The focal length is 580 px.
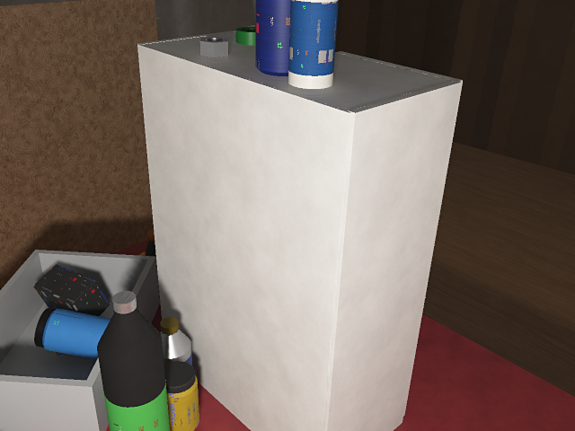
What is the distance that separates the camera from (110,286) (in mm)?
1246

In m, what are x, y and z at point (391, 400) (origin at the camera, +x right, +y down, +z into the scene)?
(0.167, 0.297, 0.924)

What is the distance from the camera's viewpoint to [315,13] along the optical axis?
63.0cm

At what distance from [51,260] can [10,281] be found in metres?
0.113

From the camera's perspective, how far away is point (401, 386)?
3.059ft

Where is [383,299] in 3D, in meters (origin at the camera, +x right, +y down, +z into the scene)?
(0.130, 0.114, 0.781)

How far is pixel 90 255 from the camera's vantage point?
1214 millimetres

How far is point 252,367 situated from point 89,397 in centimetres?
25.7

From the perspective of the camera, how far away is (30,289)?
1190 mm

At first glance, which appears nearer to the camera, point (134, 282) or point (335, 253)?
point (335, 253)

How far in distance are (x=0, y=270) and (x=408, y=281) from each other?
4.137ft

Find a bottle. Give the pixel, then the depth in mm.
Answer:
[133, 370], 774 mm

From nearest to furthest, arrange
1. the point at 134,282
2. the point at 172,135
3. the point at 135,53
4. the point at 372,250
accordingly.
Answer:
the point at 372,250
the point at 172,135
the point at 134,282
the point at 135,53

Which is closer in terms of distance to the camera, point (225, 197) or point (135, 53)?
point (225, 197)

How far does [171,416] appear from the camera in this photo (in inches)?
36.37

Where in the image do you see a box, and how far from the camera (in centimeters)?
(71, 292), 111.4 centimeters

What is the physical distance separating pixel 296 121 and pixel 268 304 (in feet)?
0.932

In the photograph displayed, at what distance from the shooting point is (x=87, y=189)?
1714 millimetres

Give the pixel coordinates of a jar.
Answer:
(181, 396)

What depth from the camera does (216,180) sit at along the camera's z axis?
0.812 meters
